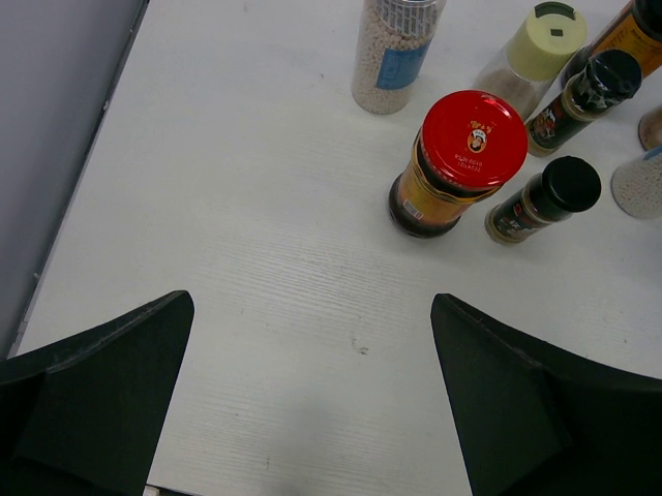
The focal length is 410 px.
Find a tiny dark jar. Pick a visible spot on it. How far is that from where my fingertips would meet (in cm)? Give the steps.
Where the fingertips would meet: at (311, 300), depth ~ 14.9 cm
Tiny dark jar: at (566, 190), depth ~ 26.9 cm
Forward = object depth - fingertip depth = 26.9 - 14.9 = 12.0 cm
Right of the fingertips ~ 16.6 cm
Down from the fingertips ~ -6.0 cm
Distance = sqrt(forward**2 + right**2 + down**2) = sqrt(12.0**2 + 16.6**2 + (-6.0)**2) = 21.3 cm
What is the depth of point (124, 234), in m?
0.36
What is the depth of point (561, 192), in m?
0.27
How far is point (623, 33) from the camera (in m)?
0.33
